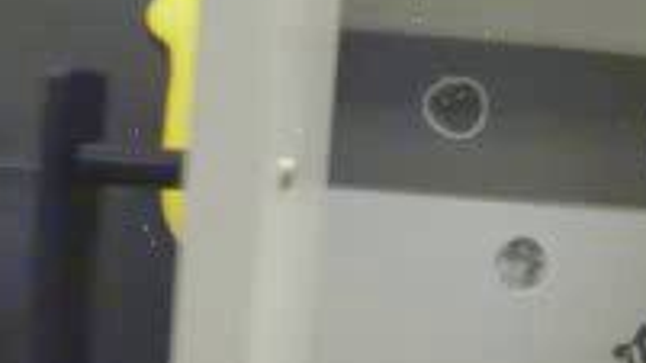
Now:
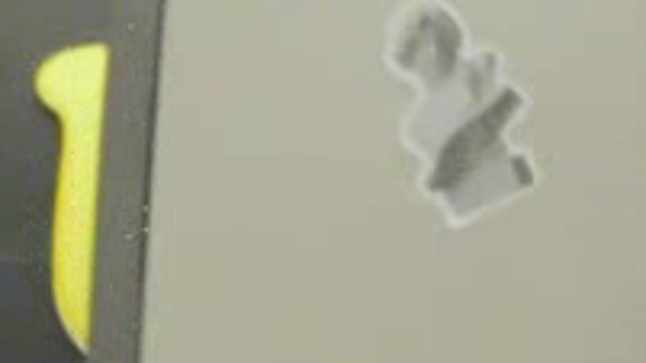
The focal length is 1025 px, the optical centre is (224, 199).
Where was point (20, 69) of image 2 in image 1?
[133, 4]
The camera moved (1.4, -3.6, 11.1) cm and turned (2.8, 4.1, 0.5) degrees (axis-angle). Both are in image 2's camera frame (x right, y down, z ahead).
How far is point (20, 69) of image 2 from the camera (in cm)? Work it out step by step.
In image 1: (133, 4)
Lens distortion: too large to triangulate
Estimated depth ≈ 84.6 cm
